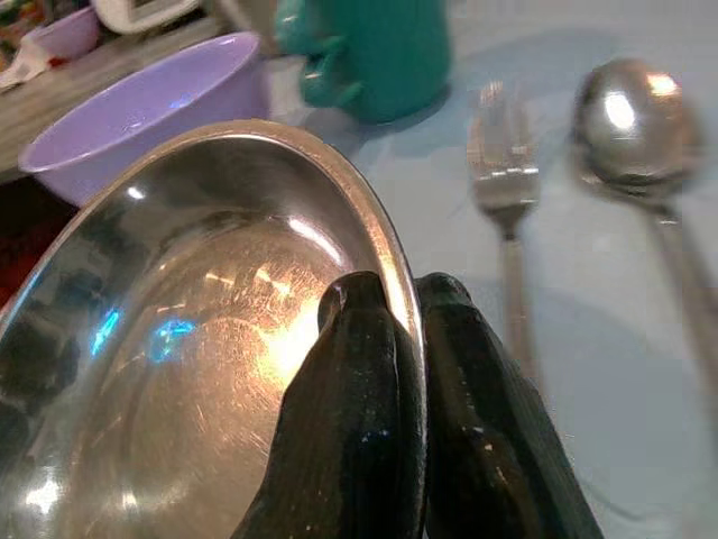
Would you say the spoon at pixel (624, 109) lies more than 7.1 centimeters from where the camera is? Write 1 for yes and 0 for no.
1
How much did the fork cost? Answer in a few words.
Can't tell from the photo.
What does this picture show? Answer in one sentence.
A black gripper holds the rim of a shiny metal dish, with a fork, a spoon, a green mug and a purple bowl on the pale surface around it.
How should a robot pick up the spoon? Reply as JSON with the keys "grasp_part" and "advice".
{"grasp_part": "handle", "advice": "Close the fingers across the thin handle and lift gently, since the smooth metal may slip."}
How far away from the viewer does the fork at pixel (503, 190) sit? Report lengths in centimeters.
16.1 centimeters
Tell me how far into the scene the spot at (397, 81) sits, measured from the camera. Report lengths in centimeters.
21.4 centimeters
